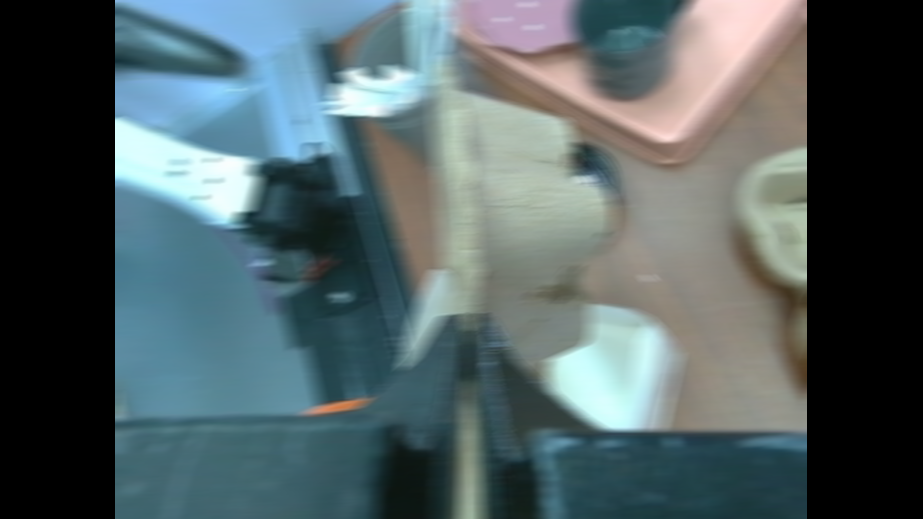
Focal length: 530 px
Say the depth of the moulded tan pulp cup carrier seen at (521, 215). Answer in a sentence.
It's roughly 5.8 inches from the lens.
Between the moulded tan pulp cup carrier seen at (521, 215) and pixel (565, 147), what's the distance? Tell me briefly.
Close to 1.7 inches.
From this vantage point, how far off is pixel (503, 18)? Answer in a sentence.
It's roughly 22.8 inches from the lens.
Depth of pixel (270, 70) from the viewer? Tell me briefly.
Close to 29.0 inches.
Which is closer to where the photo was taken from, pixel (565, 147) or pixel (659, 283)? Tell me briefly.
Looks like pixel (565, 147).
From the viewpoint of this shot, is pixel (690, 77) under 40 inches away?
yes
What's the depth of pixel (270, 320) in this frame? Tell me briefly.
25.3 inches or so.
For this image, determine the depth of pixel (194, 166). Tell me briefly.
Approximately 17.8 inches.
